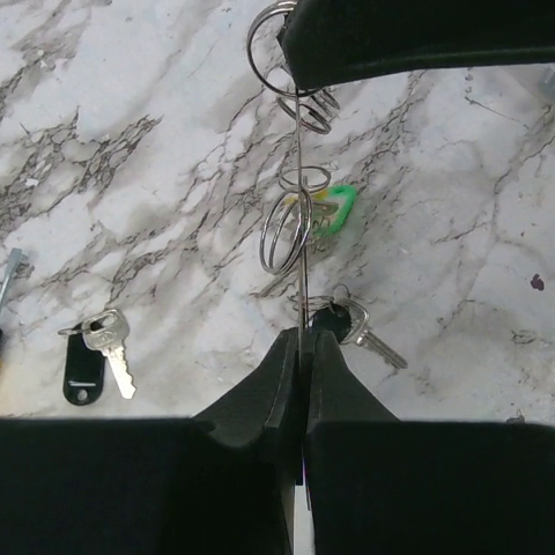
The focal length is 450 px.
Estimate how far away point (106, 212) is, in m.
0.283
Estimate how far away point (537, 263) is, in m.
0.263
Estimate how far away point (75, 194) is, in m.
0.287
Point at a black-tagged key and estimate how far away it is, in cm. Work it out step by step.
Position in the image: (332, 318)
Endpoints: (315, 313), (350, 328)
Apparent span = sqrt((350 - 315)^2 + (328 - 313)^2) = 38 px
Real span ≈ 2.2 cm
Depth = focal length * real span / apparent span = 450 * 2.2 / 38 = 26.1 cm
